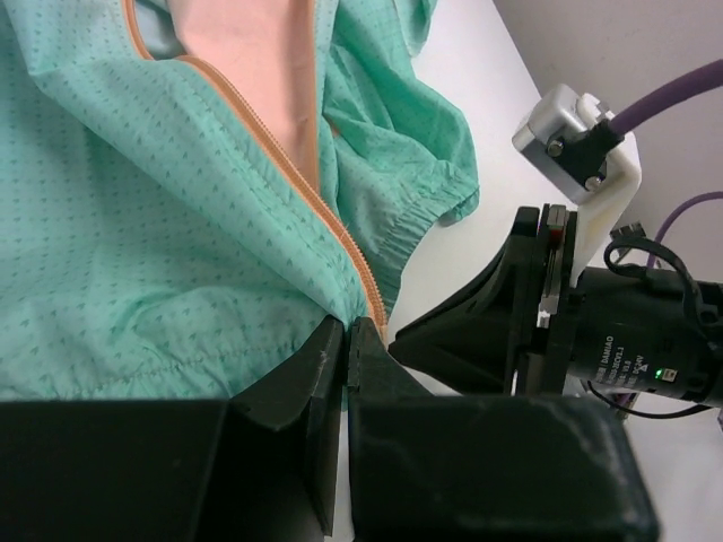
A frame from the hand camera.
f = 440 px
Distance from pixel (447,67) to pixel (348,18) (centimeters)?
=> 18.3
Distance from pixel (357,183) to pixel (319,388) (centimeters)?
=> 22.4
Distance from pixel (37,137) to pixel (416,252) (centimeters)?
=> 25.1
what depth is pixel (319,388) at
I need it in centimeters.
=> 8.4
Please tell me the depth of pixel (146,24) as seen from the camera. I need it in centimeters.
=> 25.3
Tell me which of pixel (416,252) and pixel (447,67) sits nearer to the lens.
=> pixel (416,252)
How far off is pixel (357,183) from whoever took this picture (centimeters)?
=> 29.0
depth from camera for pixel (348,18)
I need it in centimeters.
=> 31.8
